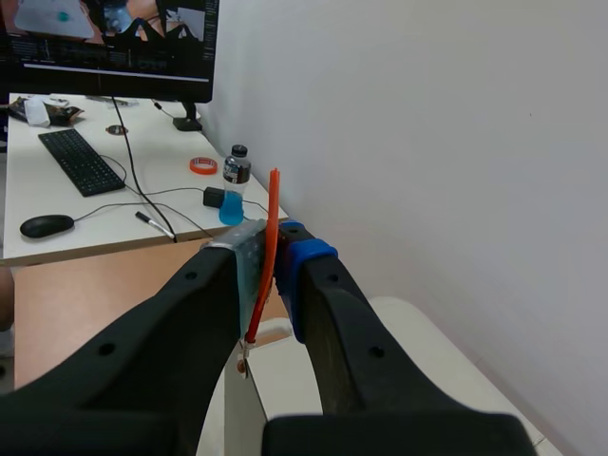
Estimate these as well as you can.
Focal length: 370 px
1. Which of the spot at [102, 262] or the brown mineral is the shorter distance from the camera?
Can't see any brown mineral
